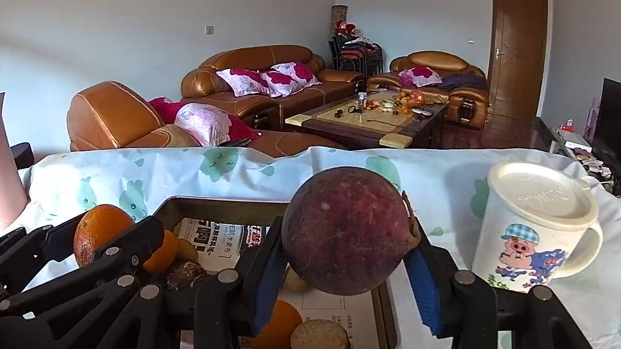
> Under the rule 'ignore the dark purple round fruit near [346, 230] unless it is the farther of it and the smaller orange near [160, 261] from the lens', is the dark purple round fruit near [346, 230] ignored?
yes
> If a visual-servo error is the dark purple round fruit near [346, 230]'s pixel position minus the smaller orange near [160, 261]'s, does the x part of that error point left or right?
right
> After releasing the dark purple round fruit near [346, 230], which way in the camera image should the wrist move to get to the smaller orange near [160, 261], right or left?
left
> If the gripper is at the image centre, which way, right or left, must it move in the image to get away from the cloth near [464, 79]?
left
